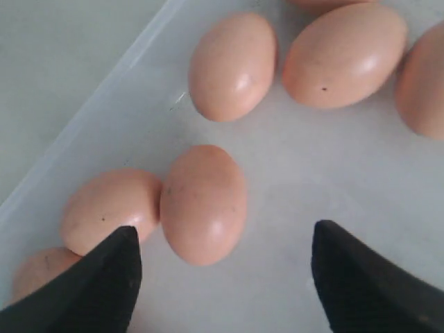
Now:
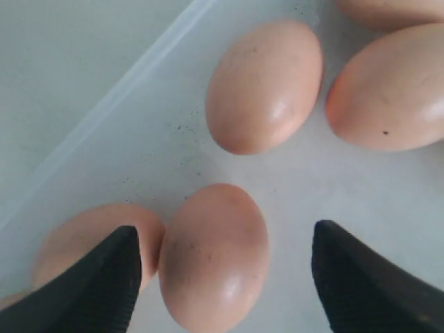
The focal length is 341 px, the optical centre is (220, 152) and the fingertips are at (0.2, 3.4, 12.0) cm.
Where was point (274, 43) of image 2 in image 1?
[235, 29]
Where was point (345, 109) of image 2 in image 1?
[294, 76]
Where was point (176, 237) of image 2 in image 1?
[171, 190]
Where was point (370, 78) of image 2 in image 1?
[309, 48]
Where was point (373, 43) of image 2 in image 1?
[310, 24]
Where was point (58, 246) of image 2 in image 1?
[80, 203]
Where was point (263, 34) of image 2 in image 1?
[227, 23]
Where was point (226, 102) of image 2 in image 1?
[202, 78]
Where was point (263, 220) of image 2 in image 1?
[239, 170]
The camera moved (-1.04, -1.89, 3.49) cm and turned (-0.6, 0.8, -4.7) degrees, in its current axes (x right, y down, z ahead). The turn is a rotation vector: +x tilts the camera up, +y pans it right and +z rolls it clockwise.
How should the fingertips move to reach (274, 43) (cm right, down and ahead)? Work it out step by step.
Match in image 1: (235, 29)
Lens distortion: small
With the camera's turn undone = (235, 29) rotated by (0.6, -0.8, 4.7) degrees = (240, 26)
Parallax in x = 240 - 274 = -34 px
Pixels from centre = 240 - 220 = 20 px
Depth = (focal length * move right - pixels from centre * move ahead) / parallax = (341 * (-1.04) - 20 * 3.49) / (-34) = (-354.64 - 69.8) / (-34) = -424.44 / (-34) = 12.5 cm
Right of the camera = (x - centre x) * depth / focal length = (274 - 220) * 12.5 / 341 = 2.0 cm
Down from the camera = (y - centre y) * depth / focal length = (43 - 152) * 12.5 / 341 = -4.0 cm
Offset = (right, down, depth) - fingertips = (2.0, -4.0, 12.5) - (0.2, 3.4, 12.0) = (1.8, -7.4, 0.5) cm
Would the fingertips close on that exact spot? no
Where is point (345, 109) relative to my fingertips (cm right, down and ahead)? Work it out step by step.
Match in image 1: (294, 76)
Lens distortion: small
With the camera's turn undone = (294, 76) rotated by (0.6, -0.8, 4.7) degrees = (295, 79)
Parallax in x = 295 - 345 = -50 px
Pixels from centre = 295 - 220 = 75 px
Depth = (focal length * move right - pixels from centre * move ahead) / parallax = (341 * (-1.04) - 75 * 3.49) / (-50) = (-354.64 - 261.75) / (-50) = -616.39 / (-50) = 12.3 cm
Right of the camera = (x - centre x) * depth / focal length = (345 - 220) * 12.3 / 341 = 4.5 cm
Down from the camera = (y - centre y) * depth / focal length = (109 - 152) * 12.3 / 341 = -1.6 cm
Offset = (right, down, depth) - fingertips = (4.5, -1.6, 12.3) - (0.2, 3.4, 12.0) = (4.3, -5.0, 0.3) cm
Would the fingertips close on that exact spot? no
